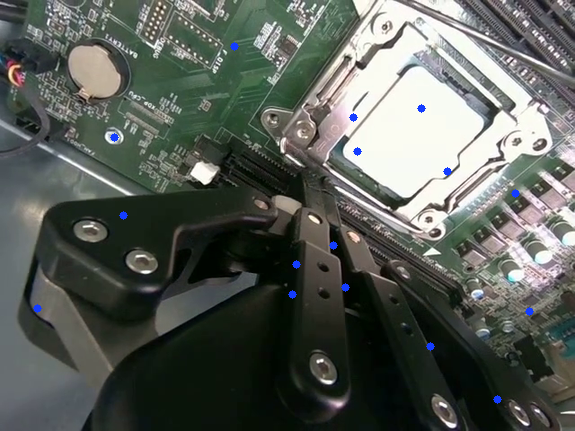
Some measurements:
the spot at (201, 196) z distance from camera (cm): 10.0
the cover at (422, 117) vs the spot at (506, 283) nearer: cover at (422, 117)
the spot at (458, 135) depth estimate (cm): 13.7
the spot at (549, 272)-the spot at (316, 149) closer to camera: spot at (316, 149)
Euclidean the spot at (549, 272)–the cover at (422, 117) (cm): 11.6
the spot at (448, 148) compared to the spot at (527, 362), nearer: spot at (448, 148)
